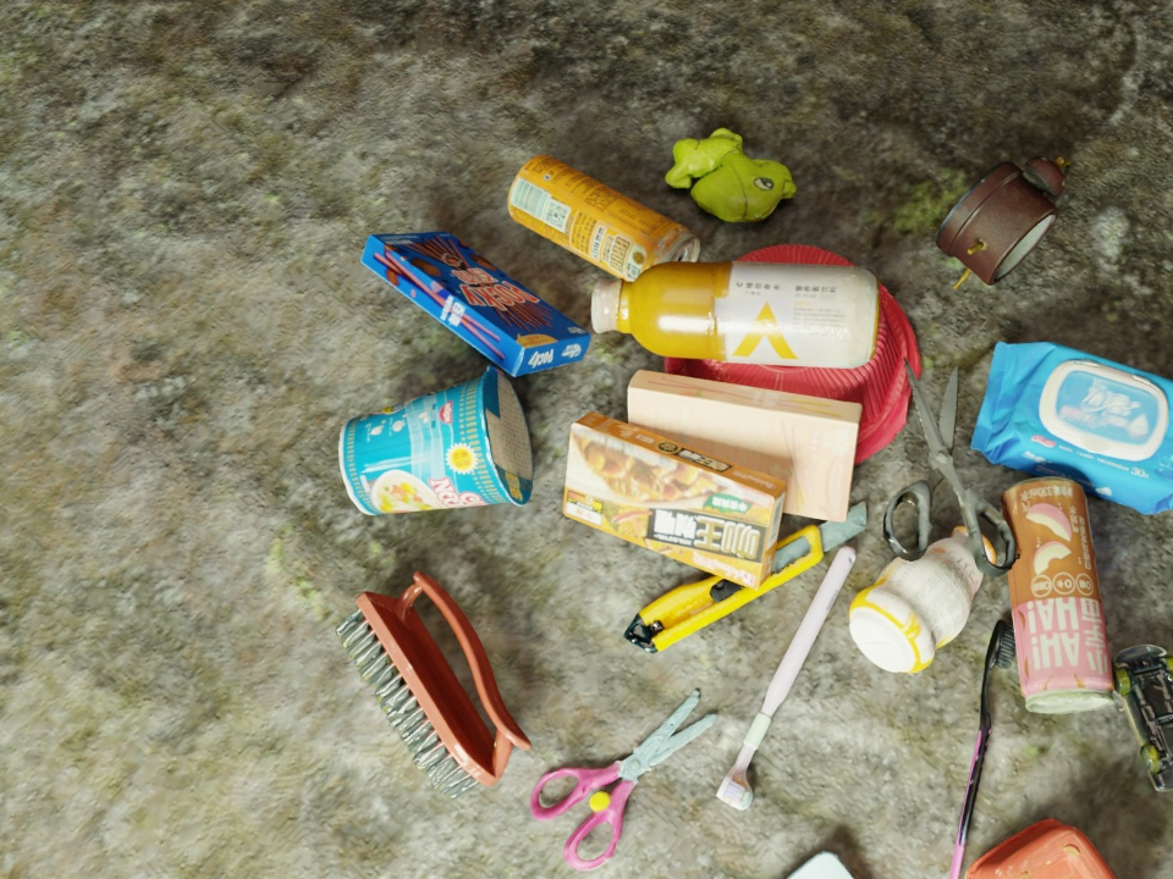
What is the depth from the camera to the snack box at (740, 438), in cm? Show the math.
Opposite edges: (626, 420), (855, 457)
Actual span across the view ≈ 15.9 cm
Span in pixels = √((855 - 626)² + (457 - 420)²) = 232 px
Focal length ≈ 1120 px
Distance = focal length × actual span / span in pixels = 1120 × 15.9 / 232 = 76.8 cm
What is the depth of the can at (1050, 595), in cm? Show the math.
Opposite edges: (1037, 478), (1071, 712)
Actual span across the view ≈ 15.5 cm
Span in pixels = √((1071 - 1037)² + (712 - 478)²) = 236 px
Distance = focal length × actual span / span in pixels = 1120 × 15.5 / 236 = 73.6 cm
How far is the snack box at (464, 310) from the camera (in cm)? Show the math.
Opposite edges: (380, 235), (563, 365)
Actual span across the view ≈ 16.6 cm
Span in pixels = √((563 - 380)² + (365 - 235)²) = 224 px
Distance = focal length × actual span / span in pixels = 1120 × 16.6 / 224 = 83.0 cm
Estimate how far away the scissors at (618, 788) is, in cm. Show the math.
Opposite edges: (531, 814), (700, 692)
Actual span across the view ≈ 13.5 cm
Span in pixels = √((700 - 531)² + (814 - 692)²) = 208 px
Distance = focal length × actual span / span in pixels = 1120 × 13.5 / 208 = 72.7 cm
